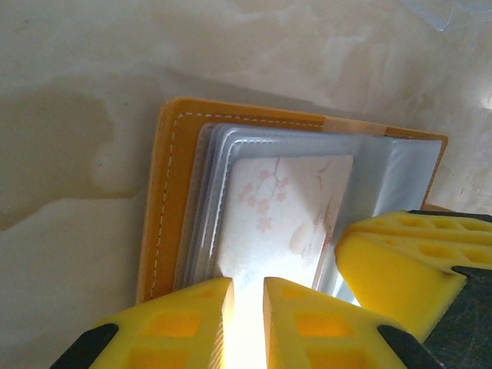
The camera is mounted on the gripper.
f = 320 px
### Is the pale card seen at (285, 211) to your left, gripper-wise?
no

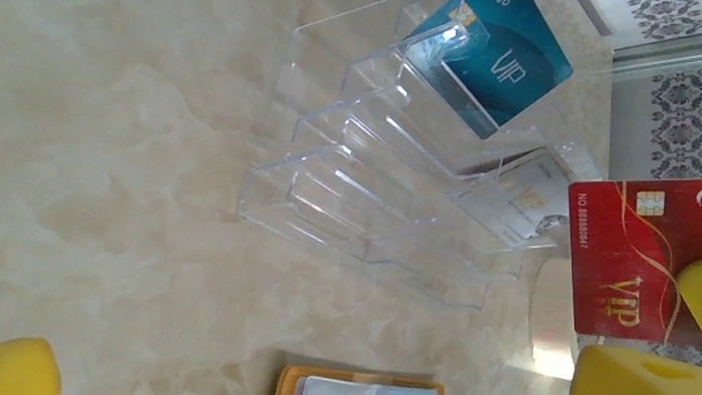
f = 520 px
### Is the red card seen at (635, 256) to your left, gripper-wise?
no

